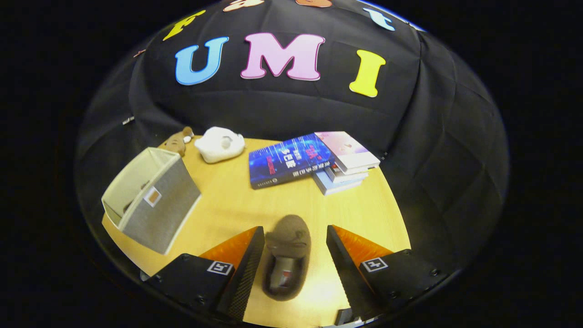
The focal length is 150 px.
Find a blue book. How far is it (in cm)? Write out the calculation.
Location: (282, 162)
Edge pixels: (249, 171), (328, 149)
Span in pixels = sqrt((328 - 249)**2 + (171 - 149)**2) = 82 px
Actual span ~ 26.3 cm
Distance from the camera = focal length * actual span / span in pixels = 150 * 26.3 / 82 = 48.1 cm
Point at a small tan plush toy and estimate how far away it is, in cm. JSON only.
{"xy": [175, 145], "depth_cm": 52.3}
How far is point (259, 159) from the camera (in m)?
0.49
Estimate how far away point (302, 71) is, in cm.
51.9
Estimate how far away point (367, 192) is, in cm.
45.7
